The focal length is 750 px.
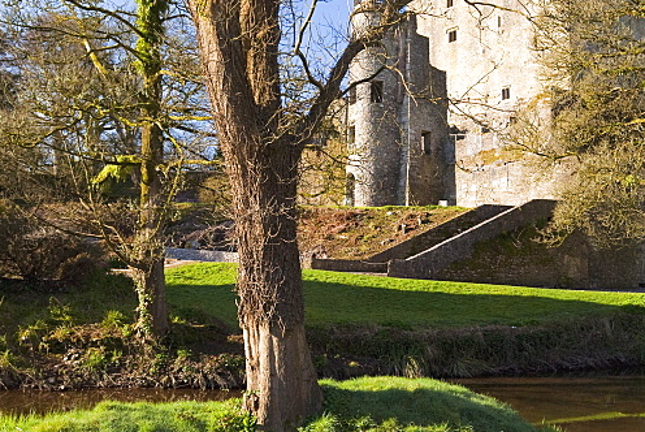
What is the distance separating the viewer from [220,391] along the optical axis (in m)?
12.1

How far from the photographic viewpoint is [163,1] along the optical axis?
41.4ft

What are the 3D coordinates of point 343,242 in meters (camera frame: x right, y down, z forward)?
(0.71, 0.84, 23.85)

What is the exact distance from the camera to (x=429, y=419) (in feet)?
22.6

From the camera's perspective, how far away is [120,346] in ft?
41.5

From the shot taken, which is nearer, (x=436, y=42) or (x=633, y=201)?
(x=633, y=201)

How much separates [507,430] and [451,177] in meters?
27.7

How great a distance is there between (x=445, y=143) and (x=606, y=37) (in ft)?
61.5

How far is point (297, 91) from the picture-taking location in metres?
8.90

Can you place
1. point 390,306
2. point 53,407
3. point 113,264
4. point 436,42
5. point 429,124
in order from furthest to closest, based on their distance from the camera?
point 436,42 > point 429,124 > point 113,264 > point 390,306 > point 53,407

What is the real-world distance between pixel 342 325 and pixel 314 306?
59.5 inches

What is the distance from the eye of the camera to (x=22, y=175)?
11.7 meters

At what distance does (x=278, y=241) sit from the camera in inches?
260

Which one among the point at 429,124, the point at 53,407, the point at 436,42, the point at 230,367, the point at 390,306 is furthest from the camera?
the point at 436,42

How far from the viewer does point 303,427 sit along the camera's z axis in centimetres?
654

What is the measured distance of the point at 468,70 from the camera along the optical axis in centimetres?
3859

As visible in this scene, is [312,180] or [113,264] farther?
[113,264]

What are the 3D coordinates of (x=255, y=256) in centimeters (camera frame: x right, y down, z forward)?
(-57, 35, 657)

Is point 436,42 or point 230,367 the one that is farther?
point 436,42

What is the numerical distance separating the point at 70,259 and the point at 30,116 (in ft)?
16.3

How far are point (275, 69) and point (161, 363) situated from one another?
7054mm

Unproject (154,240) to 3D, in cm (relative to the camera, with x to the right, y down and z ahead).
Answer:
(-249, 35, 1140)

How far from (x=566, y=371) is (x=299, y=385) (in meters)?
9.61
